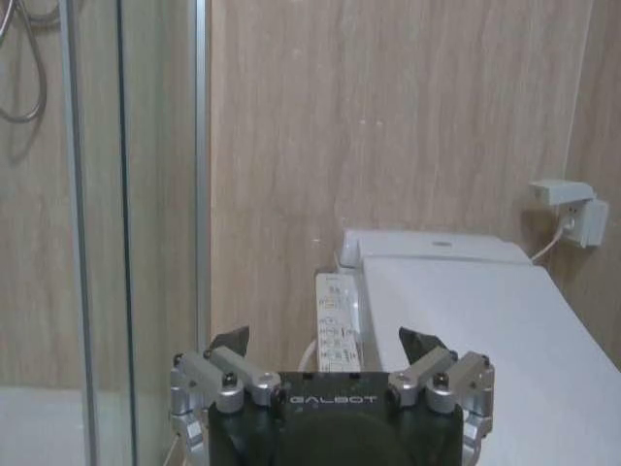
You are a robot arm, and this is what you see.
1. Check whether the distance from the camera to the point at (x=379, y=228) is below 25 in.
A: Yes B: No
B
2. Could you tell me how far apart the point at (x=364, y=199) and the point at (x=215, y=279) really are?
A: 9.7 in B: 18.4 in
B
3. depth from camera for the point at (x=215, y=279)
A: 17.5 in B: 36.5 in
B
4. Along the viewing direction, how far away is the point at (x=364, y=199)?
A: 142.9 in B: 72.2 in C: 36.5 in
C
5. From the point at (x=379, y=228), how far is the point at (x=37, y=389)?
A: 41.0 in B: 21.4 in
A
6. Taking depth into account, what's the distance between the point at (x=366, y=149) and the point at (x=424, y=39)?
A: 6.3 in B: 3.7 in C: 10.8 in D: 18.4 in
C
7. From the viewpoint of this shot, is the point at (x=424, y=39) under 23 in away?
A: Yes B: No
B
8. What's the depth to the point at (x=479, y=49)?
A: 8.0 in B: 16.6 in C: 34.4 in
C
